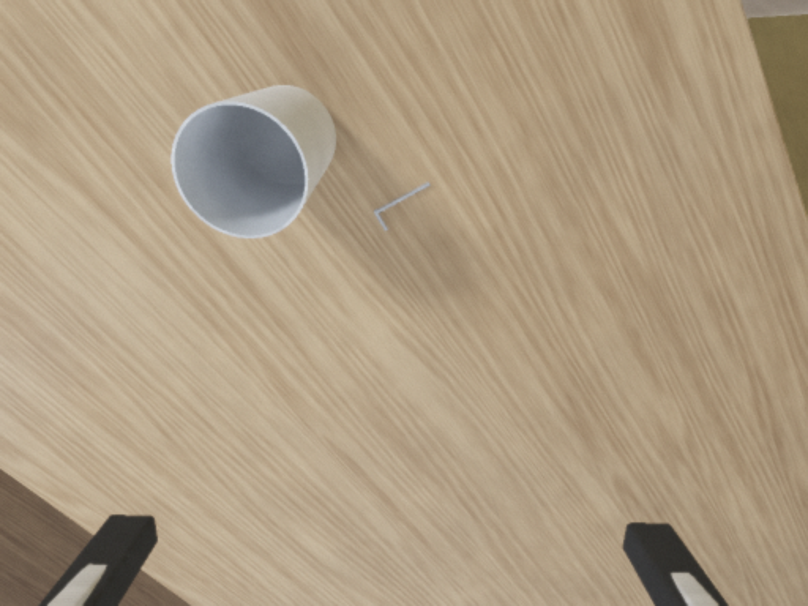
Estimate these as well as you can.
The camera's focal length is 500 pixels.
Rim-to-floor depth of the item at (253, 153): 0.084 m
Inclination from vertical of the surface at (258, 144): 90 degrees
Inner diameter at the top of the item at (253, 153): 0.055 m
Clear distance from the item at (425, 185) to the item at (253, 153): 0.037 m
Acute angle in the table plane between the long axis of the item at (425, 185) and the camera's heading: 59 degrees
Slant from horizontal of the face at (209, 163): 89 degrees
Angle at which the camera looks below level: 62 degrees
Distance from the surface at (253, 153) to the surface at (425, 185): 0.102 m
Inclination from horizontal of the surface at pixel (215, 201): 90 degrees
